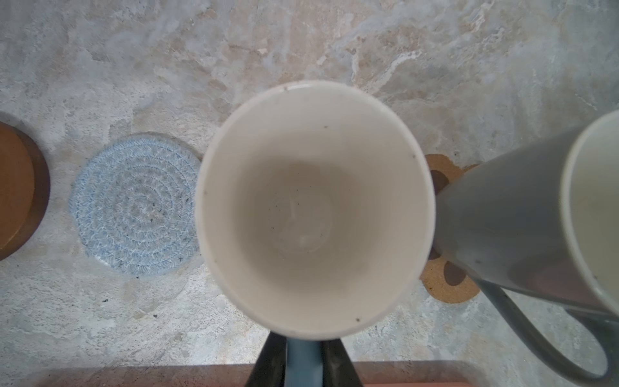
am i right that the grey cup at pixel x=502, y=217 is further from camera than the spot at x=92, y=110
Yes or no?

No

